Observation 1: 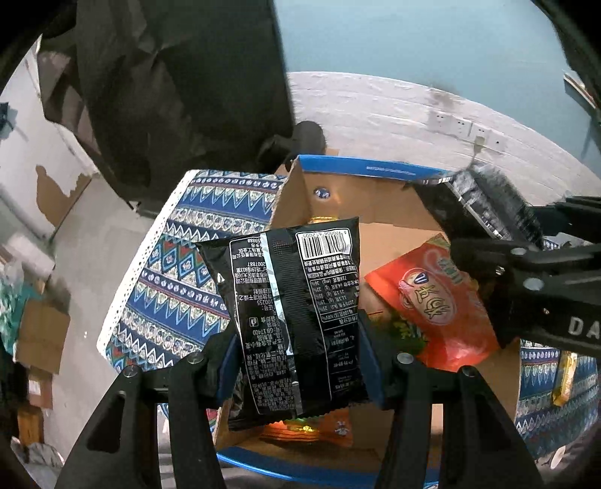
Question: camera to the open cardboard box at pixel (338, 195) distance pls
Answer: 0.294 metres.

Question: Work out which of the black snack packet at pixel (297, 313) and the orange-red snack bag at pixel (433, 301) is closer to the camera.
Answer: The black snack packet.

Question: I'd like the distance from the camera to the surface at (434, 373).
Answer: 0.069 metres.

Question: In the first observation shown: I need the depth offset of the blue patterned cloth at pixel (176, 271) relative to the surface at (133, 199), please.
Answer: -0.466 metres.

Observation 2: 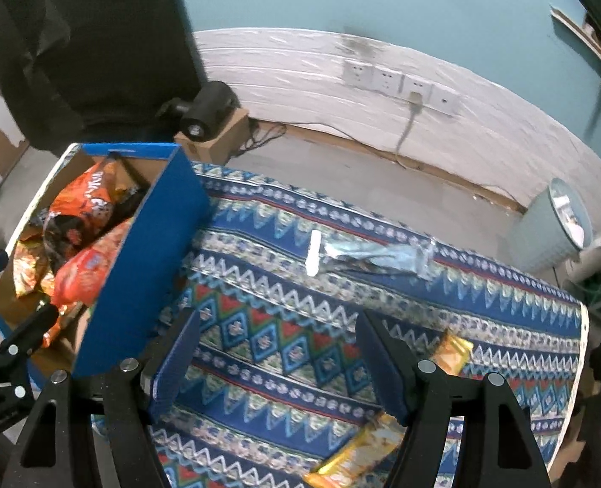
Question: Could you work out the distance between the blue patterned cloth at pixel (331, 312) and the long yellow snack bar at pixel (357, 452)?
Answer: 0.156 metres.

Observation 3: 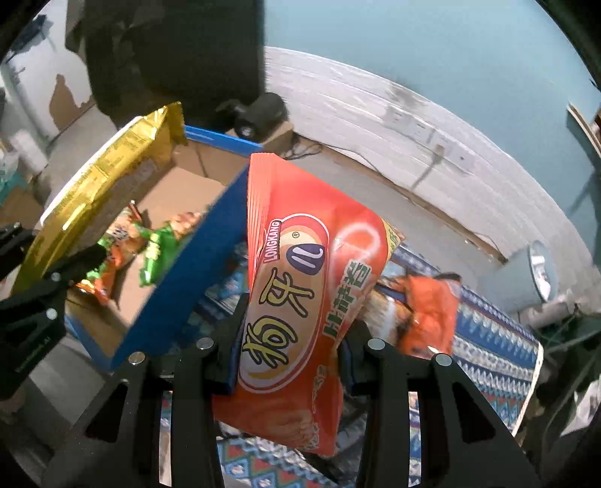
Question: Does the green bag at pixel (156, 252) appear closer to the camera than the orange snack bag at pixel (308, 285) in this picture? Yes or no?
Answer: No.

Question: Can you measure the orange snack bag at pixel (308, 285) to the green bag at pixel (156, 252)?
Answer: 0.239 metres.

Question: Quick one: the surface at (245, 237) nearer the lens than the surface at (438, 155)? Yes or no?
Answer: Yes.

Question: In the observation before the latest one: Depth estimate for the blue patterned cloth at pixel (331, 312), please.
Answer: 0.279 metres.

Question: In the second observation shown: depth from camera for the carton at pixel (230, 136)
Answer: 0.820 metres.

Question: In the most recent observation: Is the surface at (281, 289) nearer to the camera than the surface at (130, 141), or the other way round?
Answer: The surface at (281, 289).

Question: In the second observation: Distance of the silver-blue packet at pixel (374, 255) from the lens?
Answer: 0.269 metres.

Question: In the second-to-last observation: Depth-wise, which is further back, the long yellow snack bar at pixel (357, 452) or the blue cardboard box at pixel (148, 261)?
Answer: The blue cardboard box.

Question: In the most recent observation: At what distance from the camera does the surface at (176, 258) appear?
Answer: 0.192 metres.

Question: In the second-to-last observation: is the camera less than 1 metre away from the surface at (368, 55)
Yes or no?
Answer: Yes.

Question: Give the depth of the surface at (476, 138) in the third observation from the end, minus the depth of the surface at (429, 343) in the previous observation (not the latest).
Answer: 0.312 metres.

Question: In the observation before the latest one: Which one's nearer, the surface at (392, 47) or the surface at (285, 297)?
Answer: The surface at (285, 297).

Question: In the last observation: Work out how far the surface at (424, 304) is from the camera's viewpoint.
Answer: 0.231 metres.

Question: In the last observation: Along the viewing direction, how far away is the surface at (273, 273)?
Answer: 0.088 metres.

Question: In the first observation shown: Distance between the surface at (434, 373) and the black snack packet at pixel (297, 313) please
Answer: 0.064 metres.

